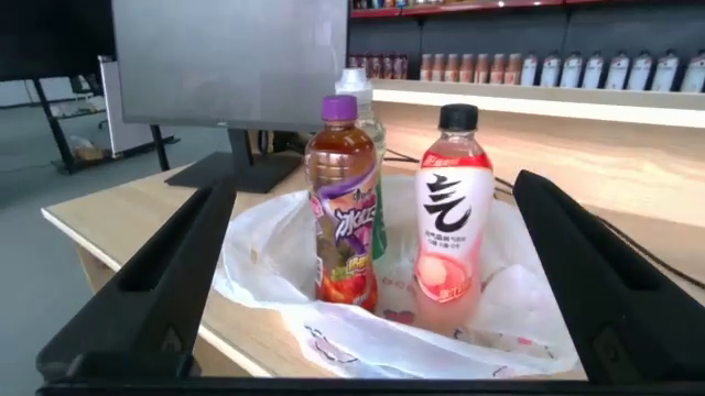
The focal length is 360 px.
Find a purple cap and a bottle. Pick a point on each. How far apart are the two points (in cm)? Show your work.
Purple cap: pixel (338, 103), depth: about 27.9 cm
Bottle: pixel (342, 153), depth: about 28.1 cm
Gap in the image plane: about 3.8 cm
Depth gap = 28.1 - 27.9 = 0.2 cm
Distance = sqrt(gap in the image plane^2 + depth gap^2) = sqrt(3.8^2 + 0.2^2) = 3.8 cm
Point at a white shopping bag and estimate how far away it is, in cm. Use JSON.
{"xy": [512, 342], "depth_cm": 29.8}
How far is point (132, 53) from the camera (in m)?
0.72
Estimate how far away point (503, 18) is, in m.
1.75
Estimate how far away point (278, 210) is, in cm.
40.9
